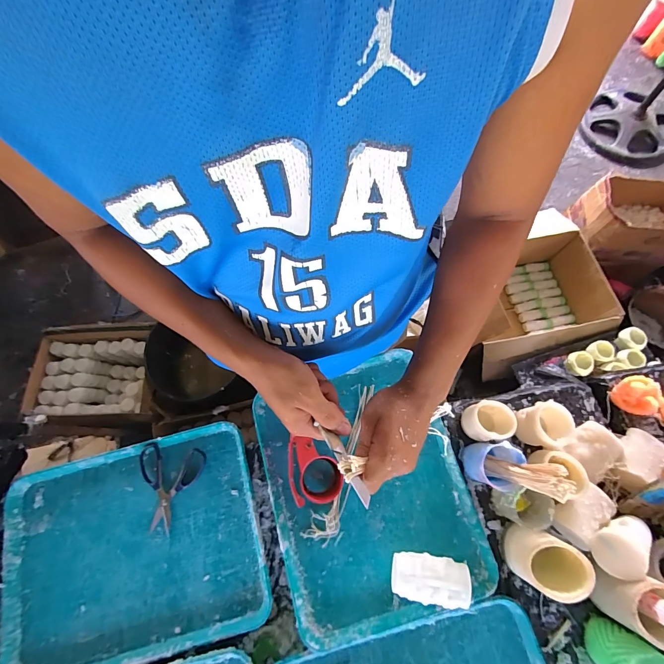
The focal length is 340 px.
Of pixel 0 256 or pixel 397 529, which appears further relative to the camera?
pixel 0 256

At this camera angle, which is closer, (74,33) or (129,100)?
(74,33)

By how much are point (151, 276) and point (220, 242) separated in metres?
0.127

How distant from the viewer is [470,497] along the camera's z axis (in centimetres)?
61.6

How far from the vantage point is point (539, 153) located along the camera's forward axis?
0.293 metres

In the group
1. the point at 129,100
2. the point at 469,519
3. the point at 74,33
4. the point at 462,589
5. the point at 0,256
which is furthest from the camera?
the point at 0,256

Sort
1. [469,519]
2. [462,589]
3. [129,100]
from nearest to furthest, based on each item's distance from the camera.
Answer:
[129,100], [462,589], [469,519]

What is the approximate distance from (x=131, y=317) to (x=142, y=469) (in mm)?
1000

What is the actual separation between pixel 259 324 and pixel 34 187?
0.739 feet

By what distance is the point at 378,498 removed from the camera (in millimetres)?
633

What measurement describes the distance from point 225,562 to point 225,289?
20.38 inches

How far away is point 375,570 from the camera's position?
1.945ft

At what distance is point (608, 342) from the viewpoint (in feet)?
3.673

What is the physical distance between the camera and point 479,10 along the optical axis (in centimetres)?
17.6

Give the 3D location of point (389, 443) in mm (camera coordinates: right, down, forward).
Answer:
(60, 117, 358)

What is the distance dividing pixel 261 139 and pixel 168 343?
116.7cm

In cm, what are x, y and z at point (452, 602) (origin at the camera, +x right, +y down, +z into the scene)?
(18.9, 42.5, 53.7)

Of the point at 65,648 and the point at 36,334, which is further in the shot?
the point at 36,334

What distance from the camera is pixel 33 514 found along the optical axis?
2.043 feet

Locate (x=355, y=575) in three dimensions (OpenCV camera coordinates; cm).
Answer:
(4.1, 42.1, 59.1)

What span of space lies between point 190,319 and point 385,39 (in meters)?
0.300

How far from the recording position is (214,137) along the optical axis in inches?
8.50

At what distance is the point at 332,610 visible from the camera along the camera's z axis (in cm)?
57.2
